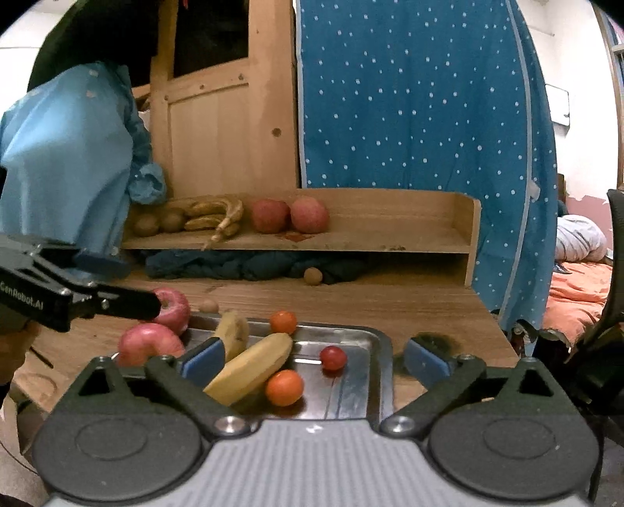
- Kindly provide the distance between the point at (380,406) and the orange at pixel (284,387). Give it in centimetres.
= 7.9
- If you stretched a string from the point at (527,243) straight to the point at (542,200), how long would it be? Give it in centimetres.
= 8.6
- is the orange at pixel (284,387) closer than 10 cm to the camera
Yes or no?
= No
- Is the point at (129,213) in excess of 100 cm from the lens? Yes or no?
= No
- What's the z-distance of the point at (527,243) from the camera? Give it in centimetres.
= 42.5
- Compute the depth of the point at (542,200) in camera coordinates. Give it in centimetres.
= 38.2
